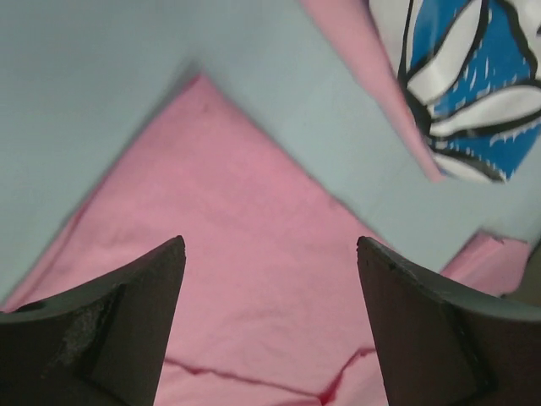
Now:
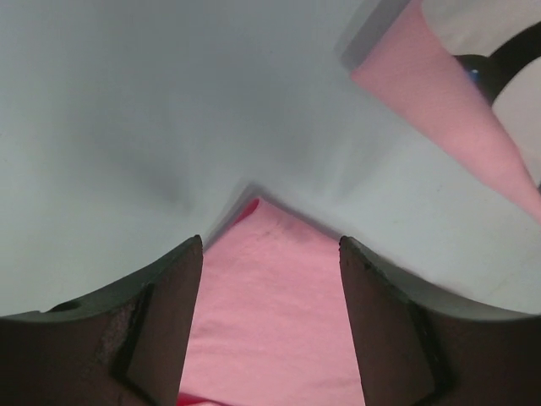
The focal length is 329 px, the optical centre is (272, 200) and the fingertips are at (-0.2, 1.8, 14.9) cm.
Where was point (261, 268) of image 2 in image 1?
[194, 157]
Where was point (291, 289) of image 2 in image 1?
[219, 188]
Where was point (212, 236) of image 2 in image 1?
[153, 110]
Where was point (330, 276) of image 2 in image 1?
[255, 175]
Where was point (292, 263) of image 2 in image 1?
[222, 152]
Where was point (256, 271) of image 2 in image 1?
[189, 161]
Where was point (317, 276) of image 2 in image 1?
[243, 173]
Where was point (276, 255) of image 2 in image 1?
[210, 139]
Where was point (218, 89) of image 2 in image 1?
out of view
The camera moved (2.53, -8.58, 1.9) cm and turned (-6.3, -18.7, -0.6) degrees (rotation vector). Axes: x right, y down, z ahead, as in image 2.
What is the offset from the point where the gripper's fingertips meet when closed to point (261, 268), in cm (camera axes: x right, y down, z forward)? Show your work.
Match in image 1: (194, 157)
Lens distortion: small
With the camera's turn undone = (194, 157) rotated by (6.3, 18.7, 0.6) degrees = (303, 120)
Shift in y = 120 - 268 = -148 px
Pixels from centre = 120 - 200 = -80 px
Depth = (focal length · move down - pixels from centre · move ahead) / shift = (329 · (-8.58) - (-80) · 1.9) / (-148) = (-2822.82 - (-152)) / (-148) = -2670.82 / (-148) = 18.0 cm
Right of the camera = (x - centre x) · depth / focal length = (261 - 272) · 18.0 / 329 = -0.6 cm
Down from the camera = (y - centre y) · depth / focal length = (268 - 200) · 18.0 / 329 = 3.7 cm
From the fingertips = (right, down, depth) - fingertips = (-0.6, 3.7, 18.0) - (-0.2, 1.8, 14.9) = (-0.4, 1.9, 3.1) cm
Between the fingers? no
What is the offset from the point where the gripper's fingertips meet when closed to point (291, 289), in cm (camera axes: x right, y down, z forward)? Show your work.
Match in image 1: (219, 188)
Lens distortion: small
With the camera's turn undone = (219, 188) rotated by (6.3, 18.7, 0.6) degrees = (328, 151)
Shift in y = 151 - 289 = -138 px
Pixels from centre = 151 - 200 = -49 px
Depth = (focal length · move down - pixels from centre · move ahead) / shift = (329 · (-8.58) - (-49) · 1.9) / (-138) = (-2822.82 - (-93.1)) / (-138) = -2729.72 / (-138) = 19.8 cm
Right of the camera = (x - centre x) · depth / focal length = (291 - 272) · 19.8 / 329 = 1.1 cm
Down from the camera = (y - centre y) · depth / focal length = (289 - 200) · 19.8 / 329 = 5.4 cm
From the fingertips = (right, down, depth) - fingertips = (1.1, 5.4, 19.8) - (-0.2, 1.8, 14.9) = (1.3, 3.6, 4.9) cm
Between the fingers? no
